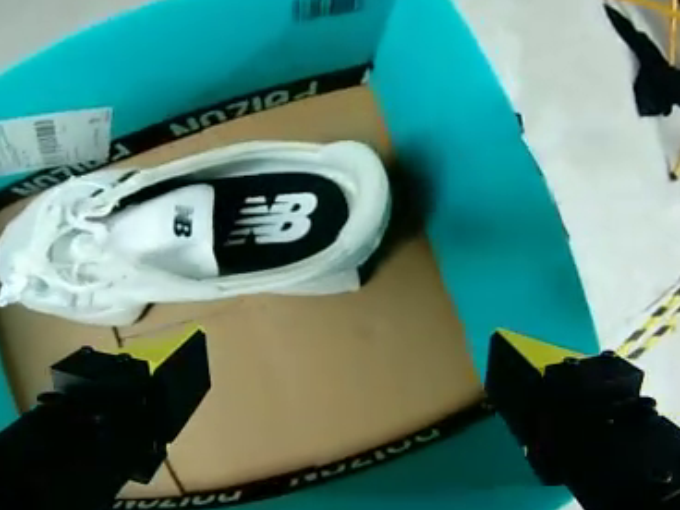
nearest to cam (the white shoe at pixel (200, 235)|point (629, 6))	the white shoe at pixel (200, 235)
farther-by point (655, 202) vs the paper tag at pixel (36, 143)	984 millimetres
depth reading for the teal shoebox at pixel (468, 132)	181 millimetres
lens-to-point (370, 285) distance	281 millimetres
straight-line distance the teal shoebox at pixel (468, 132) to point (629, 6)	2116 millimetres
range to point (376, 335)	279 millimetres
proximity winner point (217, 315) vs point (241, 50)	point (241, 50)
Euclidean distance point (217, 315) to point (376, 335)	115 millimetres
